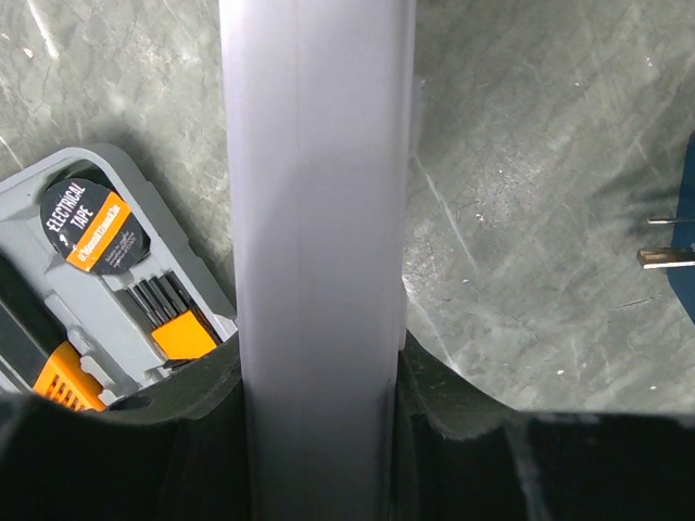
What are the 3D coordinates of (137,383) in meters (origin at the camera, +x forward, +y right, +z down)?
(0.237, -0.106, 0.062)

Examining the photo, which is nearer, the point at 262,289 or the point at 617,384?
the point at 262,289

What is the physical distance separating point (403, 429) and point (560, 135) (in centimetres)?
13.5

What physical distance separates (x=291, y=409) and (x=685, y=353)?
20.1cm

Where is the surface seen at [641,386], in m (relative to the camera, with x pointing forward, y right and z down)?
(0.218, 0.139, 0.060)

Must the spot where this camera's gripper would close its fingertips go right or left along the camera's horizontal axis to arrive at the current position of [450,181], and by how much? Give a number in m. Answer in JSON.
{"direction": "right", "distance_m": 0.045}

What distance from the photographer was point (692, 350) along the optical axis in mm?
206

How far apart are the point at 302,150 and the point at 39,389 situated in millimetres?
228

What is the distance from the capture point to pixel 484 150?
0.175 m

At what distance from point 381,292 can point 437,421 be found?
0.026m

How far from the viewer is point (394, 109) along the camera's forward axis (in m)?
0.073

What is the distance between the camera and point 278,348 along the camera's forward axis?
0.087 m

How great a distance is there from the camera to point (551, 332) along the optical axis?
210 millimetres

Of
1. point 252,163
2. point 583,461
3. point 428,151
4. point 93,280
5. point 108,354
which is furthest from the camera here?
point 108,354

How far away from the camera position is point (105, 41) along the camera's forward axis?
0.565 ft

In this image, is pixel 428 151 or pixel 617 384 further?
pixel 617 384

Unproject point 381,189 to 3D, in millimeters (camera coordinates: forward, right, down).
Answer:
(77, 6, -12)

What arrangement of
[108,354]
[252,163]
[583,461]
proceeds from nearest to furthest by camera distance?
[583,461] → [252,163] → [108,354]

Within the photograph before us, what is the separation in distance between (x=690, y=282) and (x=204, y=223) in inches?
7.42

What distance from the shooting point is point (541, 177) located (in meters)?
0.178

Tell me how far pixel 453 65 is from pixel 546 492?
157 millimetres

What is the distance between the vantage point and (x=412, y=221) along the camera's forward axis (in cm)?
19.2

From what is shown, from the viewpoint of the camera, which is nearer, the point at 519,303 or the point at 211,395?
the point at 211,395

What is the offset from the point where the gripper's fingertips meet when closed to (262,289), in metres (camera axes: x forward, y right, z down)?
(-0.066, -0.010, -0.013)

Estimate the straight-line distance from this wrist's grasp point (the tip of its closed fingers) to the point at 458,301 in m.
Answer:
0.079

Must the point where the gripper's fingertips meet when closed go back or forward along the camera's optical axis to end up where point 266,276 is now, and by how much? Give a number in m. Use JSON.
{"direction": "back", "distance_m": 0.067}

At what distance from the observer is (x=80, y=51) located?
0.175 metres
